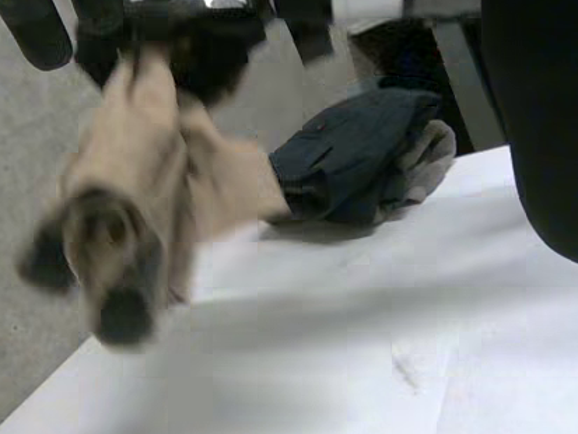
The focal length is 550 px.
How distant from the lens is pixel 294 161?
2.343 feet

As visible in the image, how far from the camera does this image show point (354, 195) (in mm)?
654

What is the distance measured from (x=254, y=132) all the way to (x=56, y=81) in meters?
0.49

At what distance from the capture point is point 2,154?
71.8 centimetres

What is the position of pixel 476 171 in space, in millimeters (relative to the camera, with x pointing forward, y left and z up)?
(694, -233, 58)

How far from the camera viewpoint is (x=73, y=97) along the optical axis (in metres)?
0.83

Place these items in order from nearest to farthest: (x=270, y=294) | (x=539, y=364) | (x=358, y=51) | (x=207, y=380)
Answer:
(x=539, y=364)
(x=207, y=380)
(x=270, y=294)
(x=358, y=51)

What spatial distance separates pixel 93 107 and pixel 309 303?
509 mm

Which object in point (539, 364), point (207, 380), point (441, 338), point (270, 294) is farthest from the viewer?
point (270, 294)

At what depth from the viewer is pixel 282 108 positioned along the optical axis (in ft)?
4.34

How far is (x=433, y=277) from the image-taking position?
1.737ft

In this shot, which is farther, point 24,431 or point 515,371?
point 24,431

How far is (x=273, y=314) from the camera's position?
23.44 inches

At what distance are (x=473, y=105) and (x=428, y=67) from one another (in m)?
0.21

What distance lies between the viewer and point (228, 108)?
1149 millimetres

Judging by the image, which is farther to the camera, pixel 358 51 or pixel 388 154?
pixel 358 51

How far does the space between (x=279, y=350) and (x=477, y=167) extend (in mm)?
354

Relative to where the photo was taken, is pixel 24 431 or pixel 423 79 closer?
pixel 24 431

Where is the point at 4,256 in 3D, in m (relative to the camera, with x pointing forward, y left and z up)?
(0.700, 0.371, -0.052)

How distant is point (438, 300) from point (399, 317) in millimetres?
37

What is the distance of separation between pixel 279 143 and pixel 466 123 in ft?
2.60

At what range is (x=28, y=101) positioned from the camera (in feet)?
2.51

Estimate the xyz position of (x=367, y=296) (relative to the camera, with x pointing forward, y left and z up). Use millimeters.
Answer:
(547, -76, -76)
